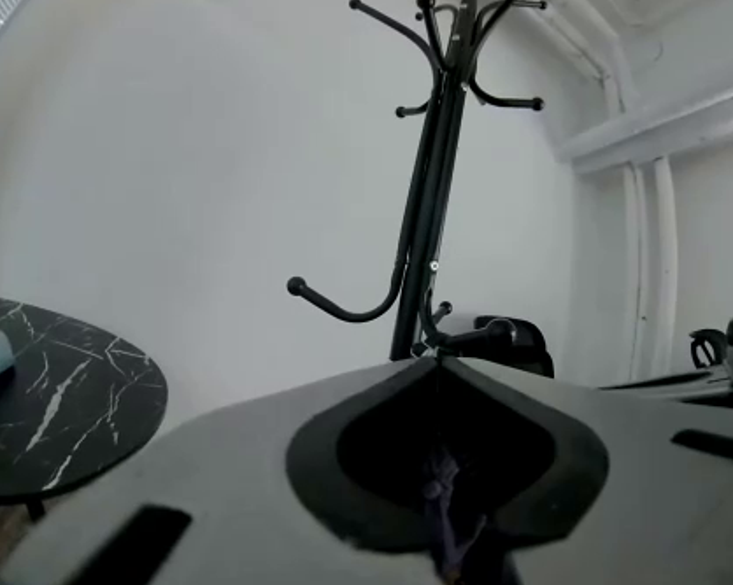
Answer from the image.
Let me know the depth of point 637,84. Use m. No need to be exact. 0.66 m.
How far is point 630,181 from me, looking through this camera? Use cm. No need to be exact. 90 cm.
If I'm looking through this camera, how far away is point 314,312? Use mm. 892 mm.
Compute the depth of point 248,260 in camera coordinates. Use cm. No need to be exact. 83 cm.
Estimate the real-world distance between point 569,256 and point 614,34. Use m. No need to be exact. 1.46 m.
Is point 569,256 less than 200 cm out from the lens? Yep.
